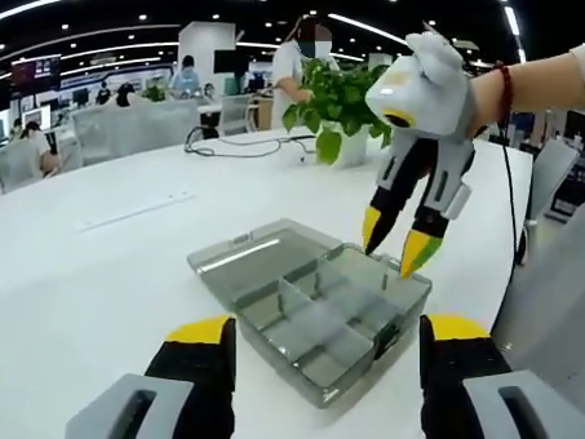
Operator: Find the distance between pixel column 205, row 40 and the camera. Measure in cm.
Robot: 443.3 cm
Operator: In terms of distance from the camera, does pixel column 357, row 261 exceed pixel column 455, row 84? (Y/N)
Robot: Y
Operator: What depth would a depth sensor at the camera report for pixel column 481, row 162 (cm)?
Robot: 89.3 cm
